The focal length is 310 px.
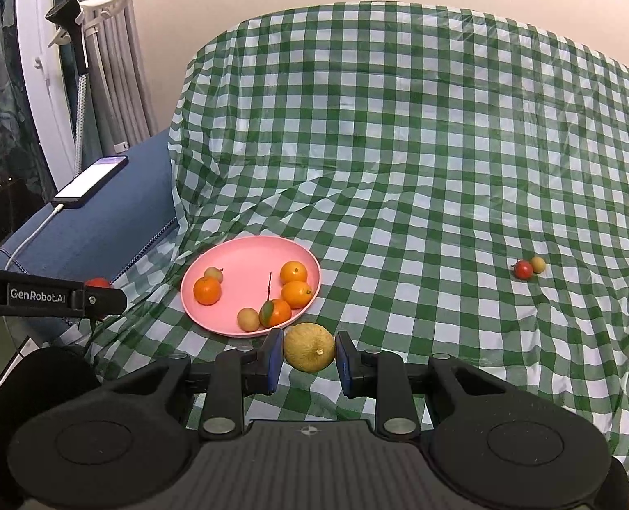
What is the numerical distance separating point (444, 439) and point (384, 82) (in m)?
0.709

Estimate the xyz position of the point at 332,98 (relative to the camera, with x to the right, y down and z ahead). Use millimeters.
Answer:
(41, -357, 634)

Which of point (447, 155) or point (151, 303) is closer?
point (151, 303)

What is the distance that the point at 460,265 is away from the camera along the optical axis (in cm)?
45.3

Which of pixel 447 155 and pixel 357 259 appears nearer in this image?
pixel 357 259

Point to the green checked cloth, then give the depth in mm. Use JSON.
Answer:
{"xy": [416, 163], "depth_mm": 623}

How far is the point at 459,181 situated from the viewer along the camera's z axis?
0.577 metres

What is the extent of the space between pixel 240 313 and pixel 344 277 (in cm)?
16.4

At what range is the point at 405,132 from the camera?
627 millimetres

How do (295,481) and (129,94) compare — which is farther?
(129,94)

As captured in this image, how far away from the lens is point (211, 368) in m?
0.090

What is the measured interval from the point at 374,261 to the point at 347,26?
1.813ft

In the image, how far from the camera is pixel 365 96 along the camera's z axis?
2.034 feet

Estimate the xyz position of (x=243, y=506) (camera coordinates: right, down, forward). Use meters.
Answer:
(-0.011, 0.038, 0.034)

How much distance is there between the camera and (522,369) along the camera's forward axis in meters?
0.283

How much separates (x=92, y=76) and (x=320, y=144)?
714mm

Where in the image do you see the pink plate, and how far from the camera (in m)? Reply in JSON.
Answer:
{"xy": [248, 257], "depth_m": 0.483}

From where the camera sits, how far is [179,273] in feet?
1.517

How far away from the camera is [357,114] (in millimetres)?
637

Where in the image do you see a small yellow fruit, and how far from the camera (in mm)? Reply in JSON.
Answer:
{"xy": [537, 264], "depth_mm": 419}
